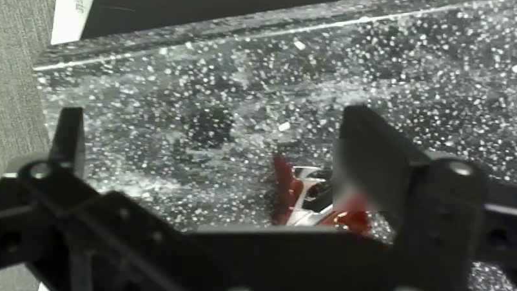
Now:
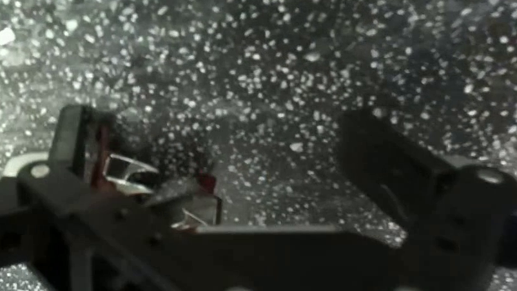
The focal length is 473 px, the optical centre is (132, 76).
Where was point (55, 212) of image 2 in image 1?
on the gripper
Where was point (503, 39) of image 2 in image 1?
out of view
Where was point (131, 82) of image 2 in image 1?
hidden
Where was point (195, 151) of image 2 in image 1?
hidden
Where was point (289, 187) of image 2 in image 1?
hidden
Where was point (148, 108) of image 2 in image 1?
hidden
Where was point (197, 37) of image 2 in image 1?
hidden
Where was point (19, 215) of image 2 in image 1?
on the gripper
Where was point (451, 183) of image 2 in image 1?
on the gripper
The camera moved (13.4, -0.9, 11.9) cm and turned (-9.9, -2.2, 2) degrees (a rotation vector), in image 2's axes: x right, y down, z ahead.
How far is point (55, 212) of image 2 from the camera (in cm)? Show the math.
Match in image 1: it moves with the camera, so can't triangulate
Estimated depth: about 9.8 cm
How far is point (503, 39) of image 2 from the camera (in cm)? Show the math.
Match in image 1: out of view, so can't triangulate
Estimated depth: about 13.4 cm
